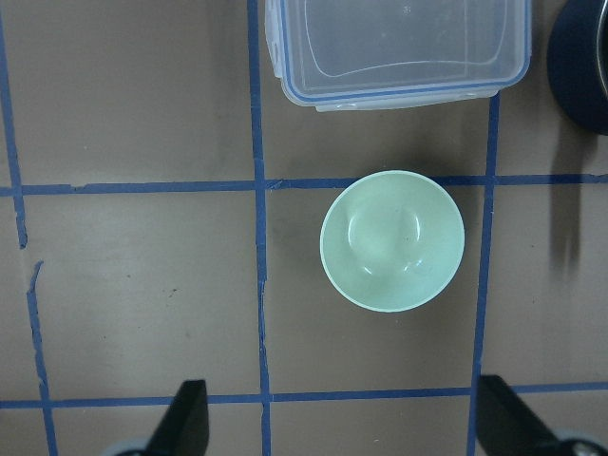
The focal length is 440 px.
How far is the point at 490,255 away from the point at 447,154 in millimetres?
121

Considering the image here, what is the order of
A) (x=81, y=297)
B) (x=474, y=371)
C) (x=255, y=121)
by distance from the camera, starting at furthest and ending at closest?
(x=474, y=371) → (x=81, y=297) → (x=255, y=121)

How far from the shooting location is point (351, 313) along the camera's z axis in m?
0.486

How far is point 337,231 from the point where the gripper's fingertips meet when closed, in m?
0.293

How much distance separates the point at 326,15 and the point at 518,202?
10.87 inches

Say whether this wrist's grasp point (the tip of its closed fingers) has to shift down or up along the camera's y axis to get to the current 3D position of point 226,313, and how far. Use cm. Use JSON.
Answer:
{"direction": "down", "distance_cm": 3.6}

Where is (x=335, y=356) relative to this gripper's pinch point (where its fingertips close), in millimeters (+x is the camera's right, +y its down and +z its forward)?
(19, 88, 335)

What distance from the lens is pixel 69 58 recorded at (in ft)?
1.399

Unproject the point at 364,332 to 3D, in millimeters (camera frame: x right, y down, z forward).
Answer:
(61, 119, 490)

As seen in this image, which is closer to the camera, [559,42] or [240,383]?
[559,42]

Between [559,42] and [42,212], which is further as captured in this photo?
[42,212]

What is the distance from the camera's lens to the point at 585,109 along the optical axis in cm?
42.1

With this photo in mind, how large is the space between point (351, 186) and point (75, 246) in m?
0.296

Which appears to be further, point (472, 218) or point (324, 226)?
point (472, 218)

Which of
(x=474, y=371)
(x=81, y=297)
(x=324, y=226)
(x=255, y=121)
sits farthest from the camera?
(x=474, y=371)

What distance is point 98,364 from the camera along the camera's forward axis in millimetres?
487

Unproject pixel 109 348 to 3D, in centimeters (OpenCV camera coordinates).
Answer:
(-22.1, 13.6, 48.4)

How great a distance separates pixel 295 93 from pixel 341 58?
50 millimetres

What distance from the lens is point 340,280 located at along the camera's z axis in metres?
0.429

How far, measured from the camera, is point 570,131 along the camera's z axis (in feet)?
1.489

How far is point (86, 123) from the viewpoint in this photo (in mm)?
438

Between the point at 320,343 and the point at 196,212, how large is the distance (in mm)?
198

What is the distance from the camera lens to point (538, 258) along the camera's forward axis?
18.86 inches

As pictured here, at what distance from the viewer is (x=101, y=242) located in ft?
1.514

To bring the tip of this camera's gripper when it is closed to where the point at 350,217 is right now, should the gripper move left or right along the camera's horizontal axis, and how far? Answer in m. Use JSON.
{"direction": "right", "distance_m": 0.031}

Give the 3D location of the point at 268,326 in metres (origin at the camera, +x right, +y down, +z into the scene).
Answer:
(-0.046, 0.112, 0.485)

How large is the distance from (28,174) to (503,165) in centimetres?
48.9
